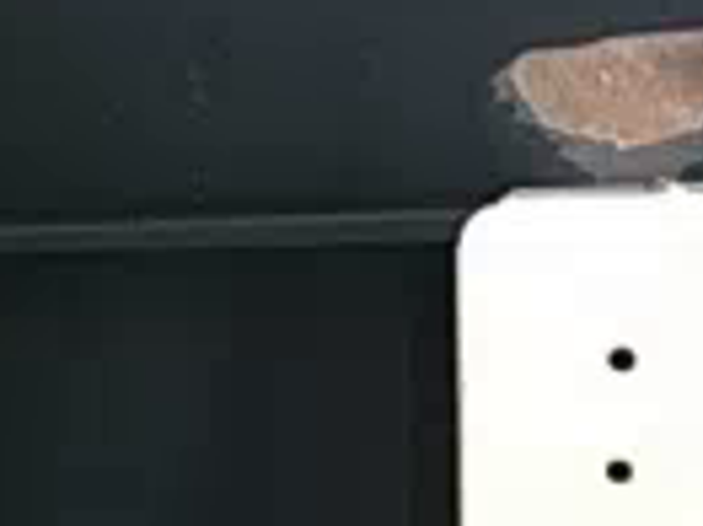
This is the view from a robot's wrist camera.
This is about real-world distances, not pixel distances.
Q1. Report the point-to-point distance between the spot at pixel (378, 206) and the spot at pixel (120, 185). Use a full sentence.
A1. The estimated distance from the spot at pixel (120, 185) to the spot at pixel (378, 206) is 8.0 cm.

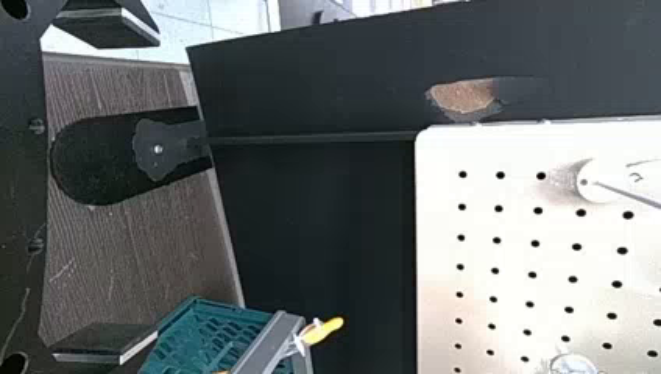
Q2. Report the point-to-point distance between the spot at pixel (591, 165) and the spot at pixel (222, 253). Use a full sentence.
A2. The estimated distance from the spot at pixel (222, 253) to the spot at pixel (591, 165) is 42.0 cm.

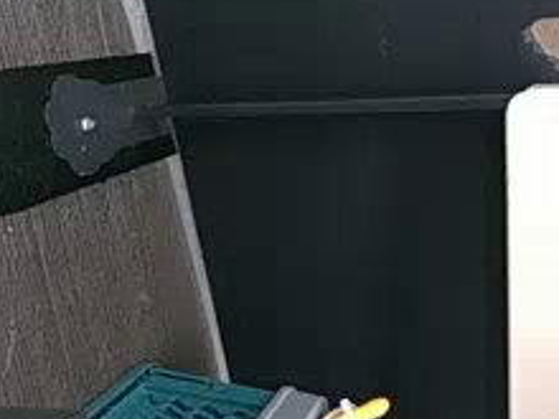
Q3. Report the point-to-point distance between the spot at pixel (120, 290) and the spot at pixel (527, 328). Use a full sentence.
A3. The estimated distance from the spot at pixel (527, 328) to the spot at pixel (120, 290) is 28.2 cm.

